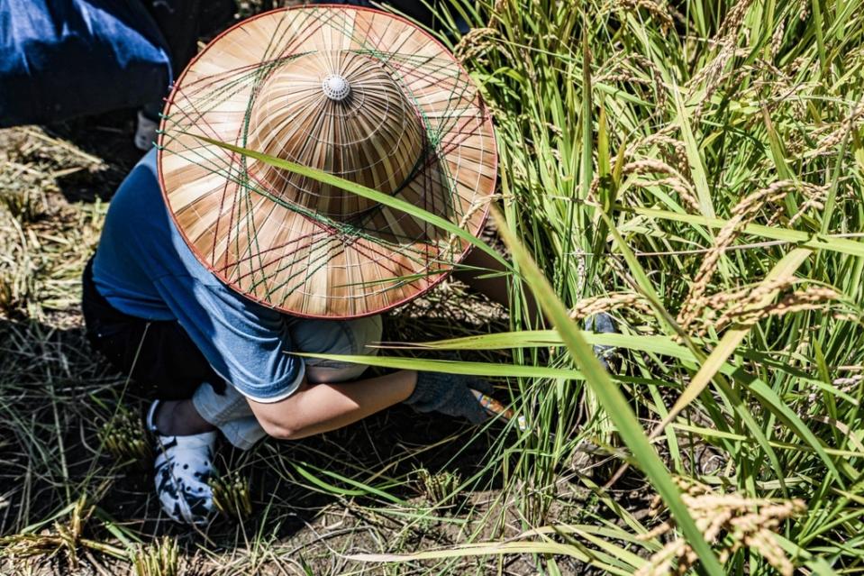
### i need the depth for the conical straw hat at (x=337, y=131)
No need to be exact.
About 151 cm from the camera.

### How far into the scene is the crouching person at (x=285, y=237), counting from the camera? No need to be exact.
The camera is 158 cm from the crouching person at (x=285, y=237).

### which one closer to camera, the surface at (x=53, y=257) or the white sneaker at (x=184, y=473)?
The white sneaker at (x=184, y=473) is closest.

### The conical straw hat at (x=337, y=131) to the crouching person at (x=285, y=237), how far? No need to be exact.
approx 16 cm

